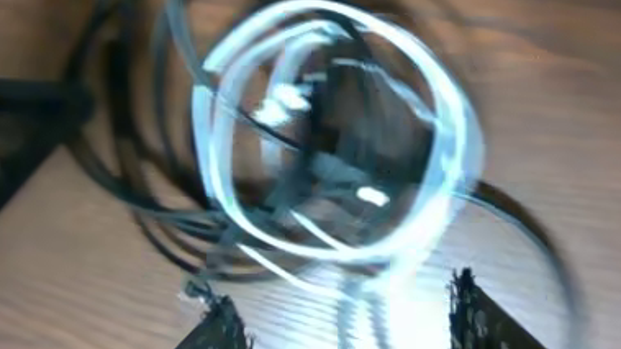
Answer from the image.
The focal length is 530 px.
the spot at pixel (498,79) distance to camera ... 21.3 centimeters
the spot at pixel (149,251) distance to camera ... 29.0 centimeters
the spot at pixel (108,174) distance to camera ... 29.6 centimeters
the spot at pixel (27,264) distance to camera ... 32.7 centimeters
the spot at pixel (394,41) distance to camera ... 22.6 centimeters
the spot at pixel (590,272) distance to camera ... 20.5 centimeters
